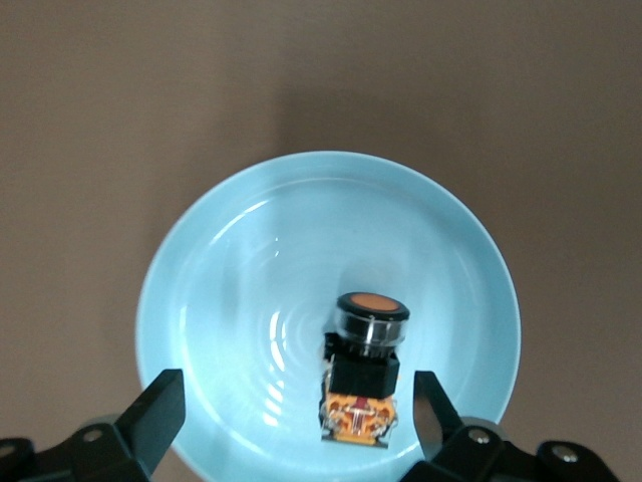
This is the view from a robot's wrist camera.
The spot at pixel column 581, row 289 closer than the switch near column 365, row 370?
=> No.
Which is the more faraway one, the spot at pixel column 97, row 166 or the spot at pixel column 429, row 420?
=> The farther one is the spot at pixel column 97, row 166.
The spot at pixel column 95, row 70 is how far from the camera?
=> About 19.3 cm from the camera.
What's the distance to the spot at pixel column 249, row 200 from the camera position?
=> Maybe 18.9 cm.
